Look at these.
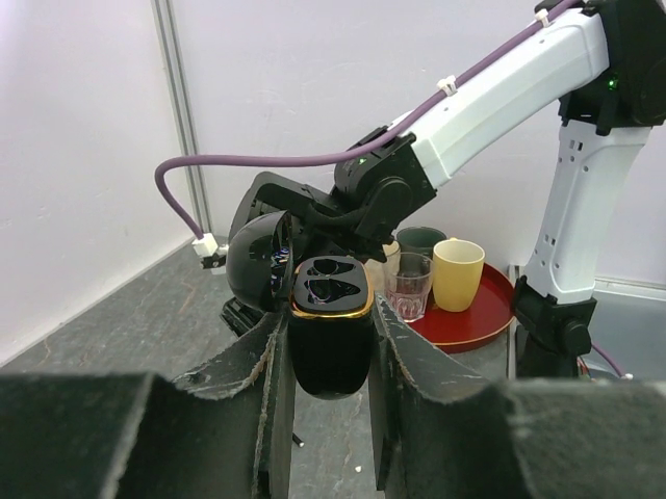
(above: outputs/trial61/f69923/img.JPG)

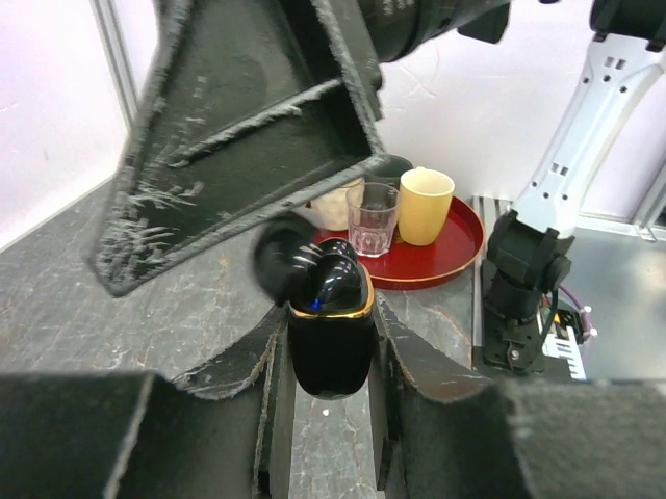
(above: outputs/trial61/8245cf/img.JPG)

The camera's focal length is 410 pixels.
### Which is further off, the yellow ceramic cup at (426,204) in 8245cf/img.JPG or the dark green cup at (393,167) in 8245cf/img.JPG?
the dark green cup

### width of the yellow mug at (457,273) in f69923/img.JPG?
0.075 meters

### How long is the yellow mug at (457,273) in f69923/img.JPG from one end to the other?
0.119 meters

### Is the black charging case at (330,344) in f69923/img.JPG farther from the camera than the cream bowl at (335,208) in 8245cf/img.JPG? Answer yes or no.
no

